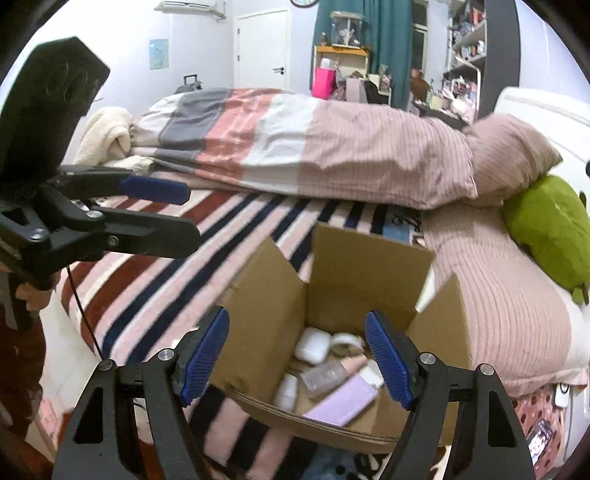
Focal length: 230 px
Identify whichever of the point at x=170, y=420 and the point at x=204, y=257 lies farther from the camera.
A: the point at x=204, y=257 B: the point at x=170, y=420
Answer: A
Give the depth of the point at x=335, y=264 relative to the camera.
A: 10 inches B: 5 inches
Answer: A
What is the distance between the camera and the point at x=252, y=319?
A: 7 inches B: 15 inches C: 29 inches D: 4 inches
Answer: A
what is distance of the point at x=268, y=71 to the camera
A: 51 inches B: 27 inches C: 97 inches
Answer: C
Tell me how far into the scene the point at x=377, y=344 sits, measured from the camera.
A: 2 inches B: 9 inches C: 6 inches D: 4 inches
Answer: D
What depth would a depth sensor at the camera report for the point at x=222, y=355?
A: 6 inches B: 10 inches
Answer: A
